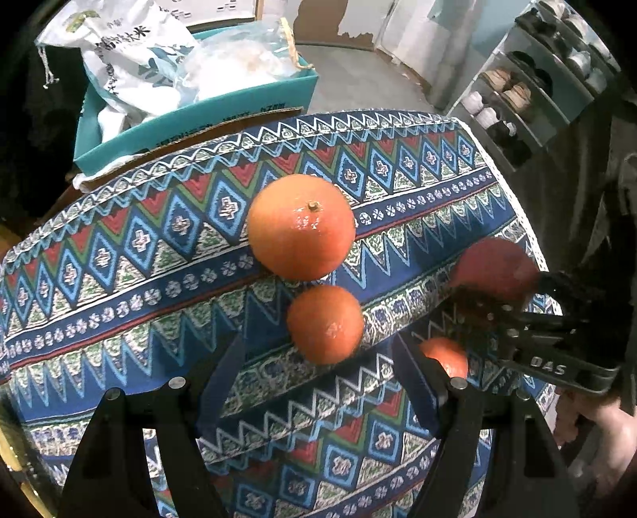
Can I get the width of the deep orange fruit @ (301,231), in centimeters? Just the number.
6.2

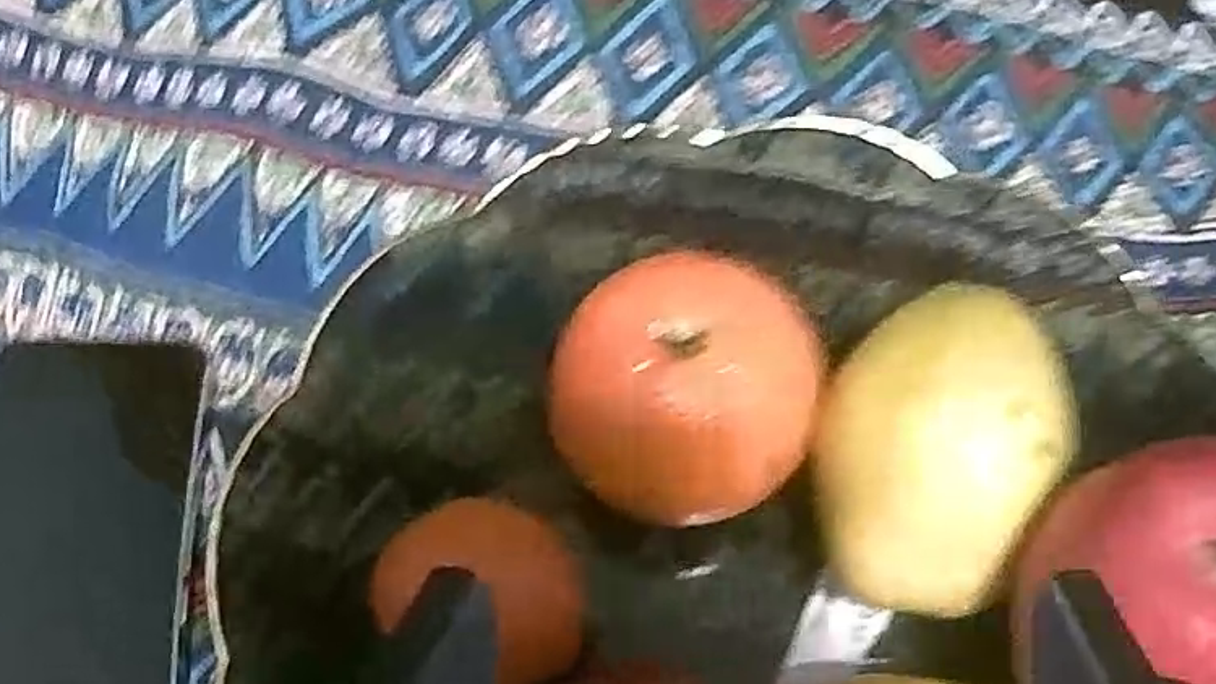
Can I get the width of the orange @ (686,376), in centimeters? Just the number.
6.0

